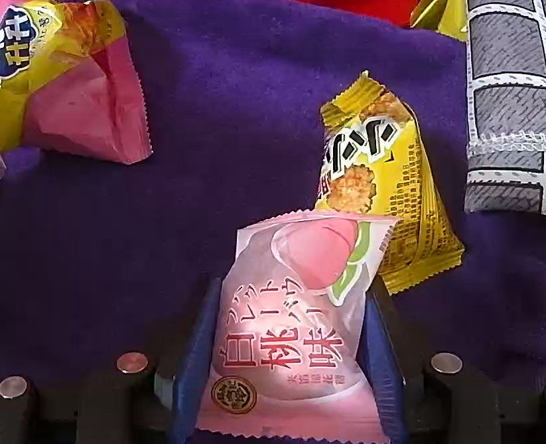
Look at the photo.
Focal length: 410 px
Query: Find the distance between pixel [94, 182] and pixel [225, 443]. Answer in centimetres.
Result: 12.9 cm.
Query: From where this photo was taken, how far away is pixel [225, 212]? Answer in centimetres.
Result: 17.5 cm.
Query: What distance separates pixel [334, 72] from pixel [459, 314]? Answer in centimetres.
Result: 12.9 cm.
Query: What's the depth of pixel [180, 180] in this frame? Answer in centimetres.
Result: 18.1 cm.
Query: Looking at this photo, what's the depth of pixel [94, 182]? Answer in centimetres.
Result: 18.1 cm.
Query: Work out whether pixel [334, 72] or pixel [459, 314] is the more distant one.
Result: Pixel [334, 72].
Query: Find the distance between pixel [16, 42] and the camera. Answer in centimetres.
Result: 14.8 cm.
